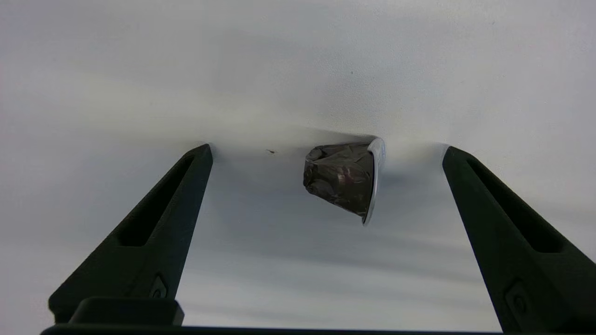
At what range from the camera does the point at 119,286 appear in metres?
0.065

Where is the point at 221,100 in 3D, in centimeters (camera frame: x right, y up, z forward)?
(-2.8, 2.5, 10.9)

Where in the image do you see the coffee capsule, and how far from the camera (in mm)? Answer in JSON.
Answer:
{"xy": [342, 180], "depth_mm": 100}

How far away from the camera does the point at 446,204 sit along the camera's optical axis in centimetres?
13.5

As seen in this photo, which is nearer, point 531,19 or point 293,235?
point 531,19

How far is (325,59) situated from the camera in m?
0.102

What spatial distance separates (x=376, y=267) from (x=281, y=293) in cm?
5.4

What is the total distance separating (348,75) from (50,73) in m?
0.105

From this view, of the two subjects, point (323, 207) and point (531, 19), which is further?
point (323, 207)

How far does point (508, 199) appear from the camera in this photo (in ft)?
0.304

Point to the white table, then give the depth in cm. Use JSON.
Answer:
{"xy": [140, 70], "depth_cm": 10.5}

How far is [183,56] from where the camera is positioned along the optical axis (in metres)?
0.102

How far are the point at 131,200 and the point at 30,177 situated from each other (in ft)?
0.134

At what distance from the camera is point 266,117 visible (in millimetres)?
113

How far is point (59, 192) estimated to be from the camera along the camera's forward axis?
0.131 m

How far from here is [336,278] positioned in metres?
0.159

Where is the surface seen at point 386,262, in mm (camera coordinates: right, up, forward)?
(45, -48, 153)

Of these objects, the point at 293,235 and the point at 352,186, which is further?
the point at 293,235

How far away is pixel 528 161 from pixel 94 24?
16.8 centimetres
